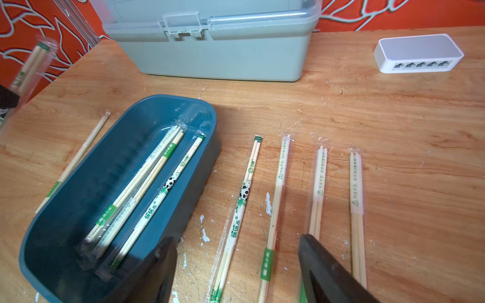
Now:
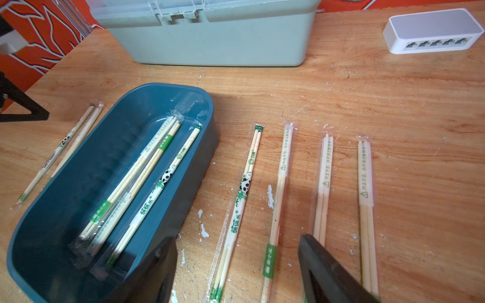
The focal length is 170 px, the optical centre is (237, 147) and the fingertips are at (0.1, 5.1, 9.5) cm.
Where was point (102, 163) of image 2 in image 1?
[108, 169]
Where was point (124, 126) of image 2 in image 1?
[130, 134]
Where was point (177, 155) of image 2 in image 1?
[180, 162]
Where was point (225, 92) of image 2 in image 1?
[227, 104]
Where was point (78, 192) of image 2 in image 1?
[85, 196]
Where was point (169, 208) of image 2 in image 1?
[174, 213]
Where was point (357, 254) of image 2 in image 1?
[348, 259]
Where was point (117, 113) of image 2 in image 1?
[124, 121]
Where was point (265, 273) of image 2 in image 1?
[263, 275]
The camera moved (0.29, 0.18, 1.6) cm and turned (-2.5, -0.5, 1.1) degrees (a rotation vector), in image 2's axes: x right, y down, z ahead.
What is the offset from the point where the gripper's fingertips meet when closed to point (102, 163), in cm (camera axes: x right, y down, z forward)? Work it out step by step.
Match in image 1: (108, 169)
Lens distortion: small
Without the rotation = (108, 169) rotated by (2.5, 0.5, -1.1) degrees = (111, 164)
Parallax in x = 111 - 102 = 9 px, too small to triangulate
Depth ≈ 25.0 cm
Right of the camera ≈ -19.9 cm
Down from the camera ≈ 2.2 cm
From the fingertips = (right, down, depth) - fingertips = (-19.9, 2.2, 25.0) - (0.1, 5.1, 9.5) = (-20.0, -2.9, 15.5) cm
Between the fingers? no
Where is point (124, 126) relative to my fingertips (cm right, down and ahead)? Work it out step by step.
Match in image 1: (130, 134)
Lens distortion: small
Without the rotation = (130, 134) rotated by (2.5, 0.5, -1.1) degrees = (131, 129)
Parallax in x = 131 - 124 = 7 px, too small to triangulate
Depth ≈ 27.1 cm
Right of the camera ≈ -18.0 cm
Down from the camera ≈ -3.1 cm
From the fingertips = (right, down, depth) - fingertips = (-18.0, -3.1, 27.1) - (0.1, 5.1, 9.5) = (-18.1, -8.2, 17.6) cm
Between the fingers? no
